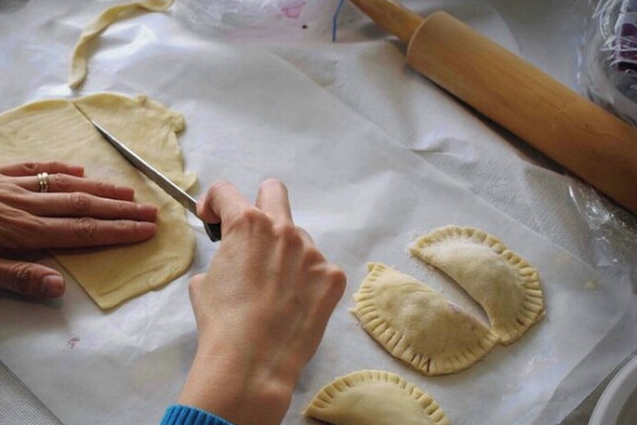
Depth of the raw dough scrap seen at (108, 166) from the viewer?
70 cm
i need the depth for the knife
68 cm
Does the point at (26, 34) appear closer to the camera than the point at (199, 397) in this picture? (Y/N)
N
